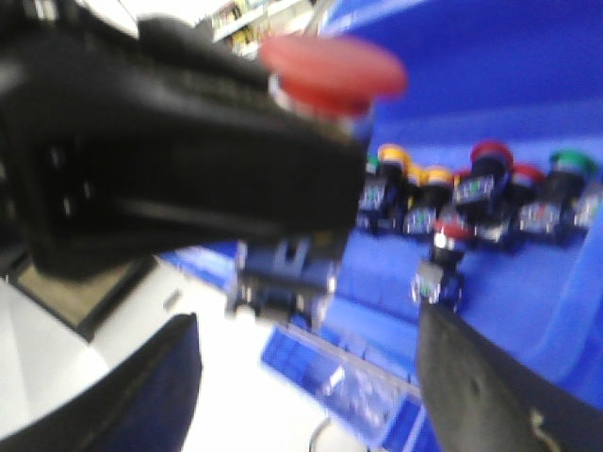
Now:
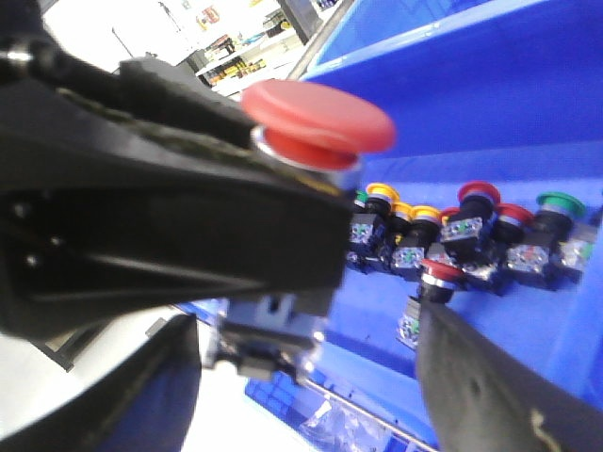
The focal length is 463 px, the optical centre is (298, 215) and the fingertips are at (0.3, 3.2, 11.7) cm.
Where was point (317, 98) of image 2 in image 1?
[329, 49]
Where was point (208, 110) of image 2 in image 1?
[225, 65]
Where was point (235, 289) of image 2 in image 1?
[252, 232]
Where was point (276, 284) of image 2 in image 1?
[292, 227]
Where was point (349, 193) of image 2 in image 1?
[361, 143]
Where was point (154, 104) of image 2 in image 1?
[173, 61]
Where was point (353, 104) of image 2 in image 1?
[365, 54]
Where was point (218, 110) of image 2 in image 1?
[234, 65]
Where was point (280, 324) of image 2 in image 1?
[295, 271]
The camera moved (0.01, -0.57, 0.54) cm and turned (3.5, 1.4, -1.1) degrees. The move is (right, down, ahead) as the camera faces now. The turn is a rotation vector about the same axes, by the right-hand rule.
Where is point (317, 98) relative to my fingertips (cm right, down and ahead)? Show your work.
In image 1: (329, 49)
Lens distortion: small
With the camera's turn undone = (329, 49) rotated by (-3.5, -1.4, 1.1) degrees = (320, 81)
Shift in y = 81 - 98 = -17 px
Pixels from centre = 81 - 215 = -134 px
Depth = (focal length × move down - pixels from centre × move ahead) / shift = (463 × (-0.57) - (-134) × 0.54) / (-17) = (-263.91 - (-72.36)) / (-17) = -191.55 / (-17) = 11.3 cm
Right of the camera = (x - centre x) × depth / focal length = (317 - 298) × 11.3 / 463 = 0.5 cm
Down from the camera = (y - centre y) × depth / focal length = (98 - 215) × 11.3 / 463 = -2.9 cm
From the fingertips = (right, down, depth) - fingertips = (0.5, -2.9, 11.3) - (0.3, 3.2, 11.7) = (0.2, -6.1, -0.4) cm
Would the fingertips close on that exact spot? no
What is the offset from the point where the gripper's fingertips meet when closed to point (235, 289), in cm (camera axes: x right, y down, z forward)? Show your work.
In image 1: (252, 232)
Lens distortion: small
With the camera's turn undone = (252, 232) rotated by (-3.5, -1.4, 1.1) degrees = (240, 260)
Shift in y = 260 - 289 = -29 px
Pixels from centre = 260 - 215 = 45 px
Depth = (focal length × move down - pixels from centre × move ahead) / shift = (463 × (-0.57) - 45 × 0.54) / (-29) = (-263.91 - 24.3) / (-29) = -288.21 / (-29) = 9.9 cm
Right of the camera = (x - centre x) × depth / focal length = (235 - 298) × 9.9 / 463 = -1.3 cm
Down from the camera = (y - centre y) × depth / focal length = (289 - 215) × 9.9 / 463 = 1.6 cm
From the fingertips = (right, down, depth) - fingertips = (-1.3, 1.6, 9.9) - (0.3, 3.2, 11.7) = (-1.6, -1.6, -1.8) cm
Would the fingertips close on that exact spot? no
